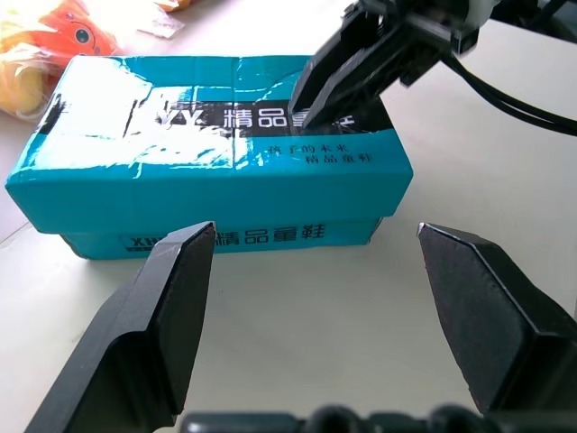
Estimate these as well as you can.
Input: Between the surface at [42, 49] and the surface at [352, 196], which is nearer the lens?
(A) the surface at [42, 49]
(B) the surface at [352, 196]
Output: B
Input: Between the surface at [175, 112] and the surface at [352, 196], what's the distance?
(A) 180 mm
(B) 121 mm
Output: B
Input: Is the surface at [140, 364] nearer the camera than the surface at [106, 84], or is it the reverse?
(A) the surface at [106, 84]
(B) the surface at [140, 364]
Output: B
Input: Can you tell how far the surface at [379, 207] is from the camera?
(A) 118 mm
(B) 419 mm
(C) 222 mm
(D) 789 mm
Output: C
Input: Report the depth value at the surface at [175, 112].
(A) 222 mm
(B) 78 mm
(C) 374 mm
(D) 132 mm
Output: A
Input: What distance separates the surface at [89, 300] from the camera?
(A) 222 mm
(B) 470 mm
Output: A
